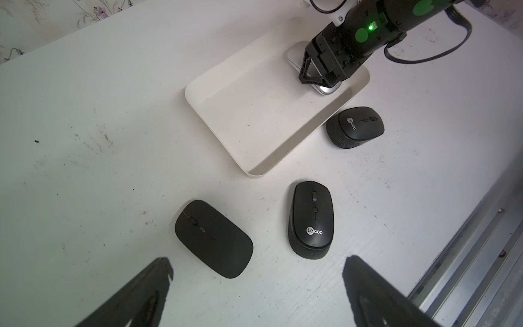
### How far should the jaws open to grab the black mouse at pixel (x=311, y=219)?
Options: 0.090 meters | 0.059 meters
0.059 meters

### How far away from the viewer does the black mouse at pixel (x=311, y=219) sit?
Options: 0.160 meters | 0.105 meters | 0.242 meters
0.242 meters

